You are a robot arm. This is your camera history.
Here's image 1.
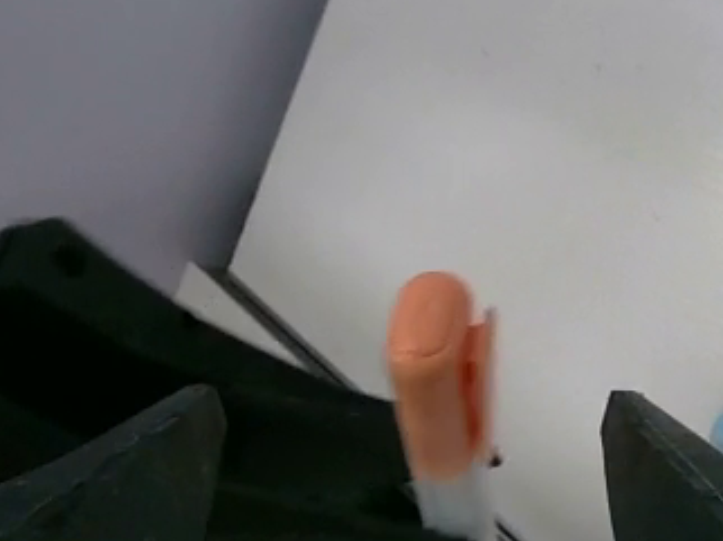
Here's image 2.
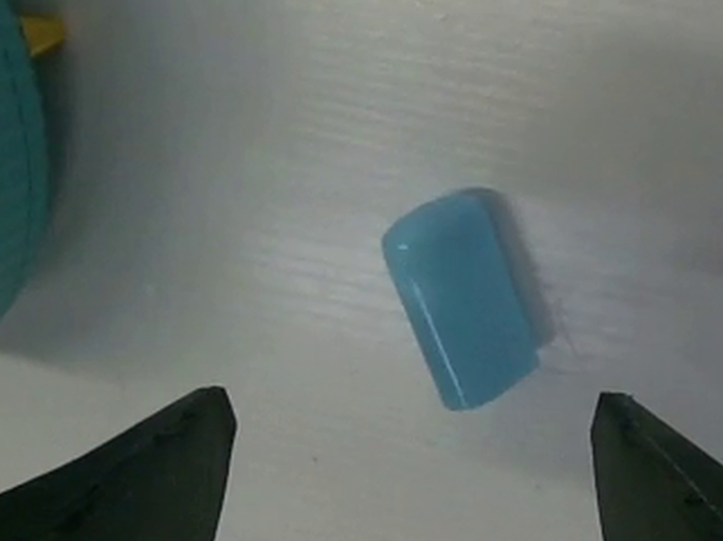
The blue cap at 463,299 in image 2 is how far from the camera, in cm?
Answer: 17.4 cm
